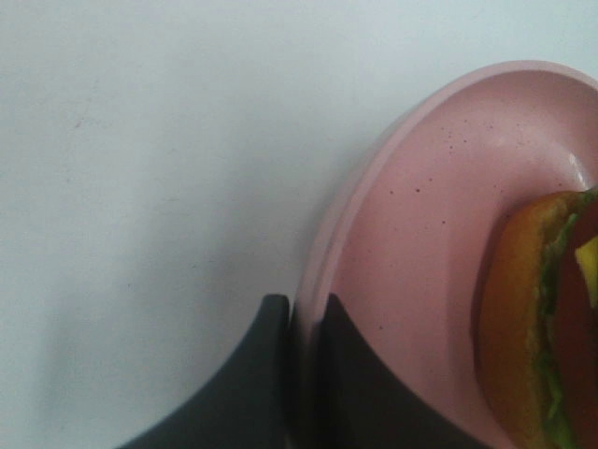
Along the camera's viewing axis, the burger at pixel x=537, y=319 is 14.1 cm out.
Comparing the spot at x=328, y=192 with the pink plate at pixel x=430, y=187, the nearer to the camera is the pink plate at pixel x=430, y=187.
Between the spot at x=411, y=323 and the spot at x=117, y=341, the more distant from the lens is the spot at x=117, y=341.
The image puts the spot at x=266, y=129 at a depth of 22.0 cm.
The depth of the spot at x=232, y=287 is 20.2 cm.
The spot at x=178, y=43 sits 21.0 cm from the camera.
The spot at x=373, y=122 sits 24.6 cm from the camera.
